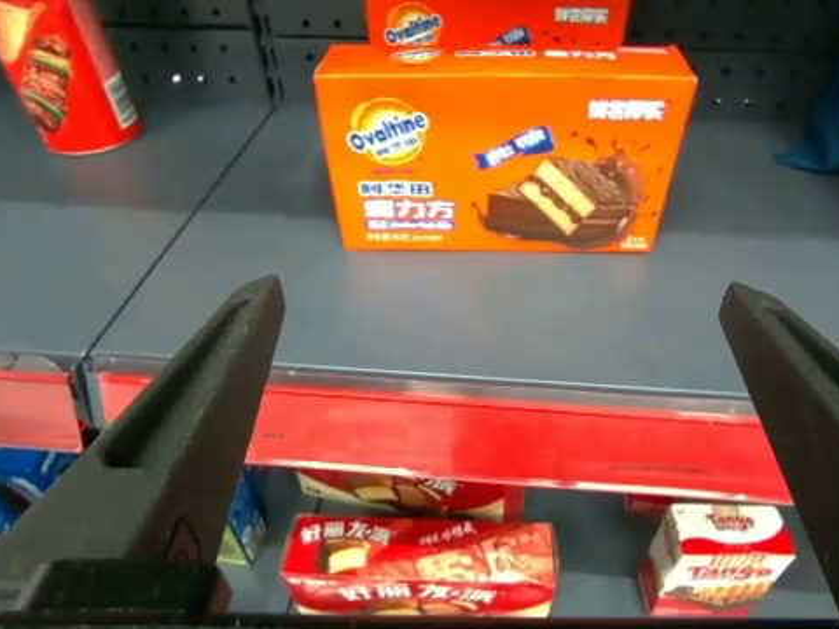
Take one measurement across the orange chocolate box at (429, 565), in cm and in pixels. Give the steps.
Physical span ≈ 23.8 cm
Edge pixels: (282, 564), (556, 567)
Apparent span = sqrt((556 - 282)^2 + (567 - 564)^2) = 274 px
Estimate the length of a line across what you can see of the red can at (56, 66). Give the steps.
Physical span ≈ 6.6 cm
Edge pixels: (16, 89), (105, 40)
Apparent span = sqrt((105 - 16)^2 + (89 - 40)^2) = 102 px
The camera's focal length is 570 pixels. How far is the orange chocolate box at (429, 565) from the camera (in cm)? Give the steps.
Distance from the camera = focal length * physical span / apparent span = 570 * 23.8 / 274 = 49.5 cm
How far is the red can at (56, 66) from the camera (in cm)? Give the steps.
Distance from the camera = focal length * physical span / apparent span = 570 * 6.6 / 102 = 36.9 cm
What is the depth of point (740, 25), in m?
0.431
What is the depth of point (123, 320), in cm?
28.9
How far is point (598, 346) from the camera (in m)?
0.281
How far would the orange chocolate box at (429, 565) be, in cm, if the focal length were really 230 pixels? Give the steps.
Distance from the camera = focal length * physical span / apparent span = 230 * 23.8 / 274 = 20.0 cm
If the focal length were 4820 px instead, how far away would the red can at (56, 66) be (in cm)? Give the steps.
Distance from the camera = focal length * physical span / apparent span = 4820 * 6.6 / 102 = 311.9 cm
